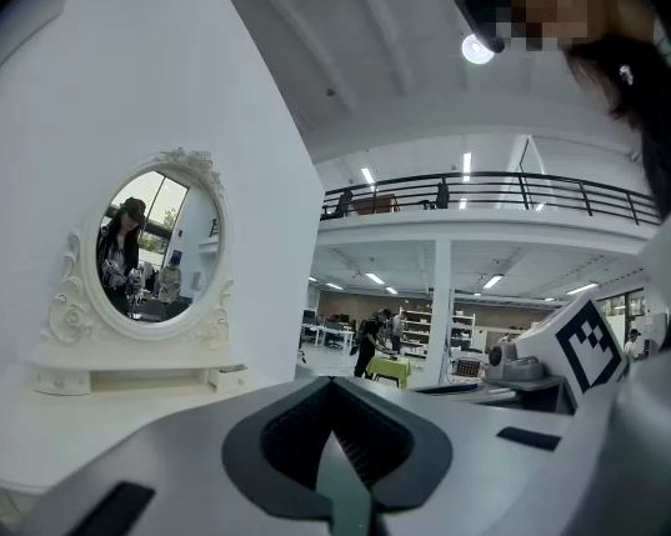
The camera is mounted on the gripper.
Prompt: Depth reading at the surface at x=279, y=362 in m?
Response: Maybe 1.02 meters.

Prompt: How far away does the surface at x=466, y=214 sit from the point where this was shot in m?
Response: Around 2.46 meters.

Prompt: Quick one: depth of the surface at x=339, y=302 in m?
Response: Looks like 5.46 meters.

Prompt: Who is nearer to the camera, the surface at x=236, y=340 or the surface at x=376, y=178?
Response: It looks like the surface at x=236, y=340 is nearer.

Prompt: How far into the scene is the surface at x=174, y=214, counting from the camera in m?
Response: That's 0.56 meters.

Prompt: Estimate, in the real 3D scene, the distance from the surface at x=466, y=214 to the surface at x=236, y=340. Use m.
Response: It comes to 3.17 meters.

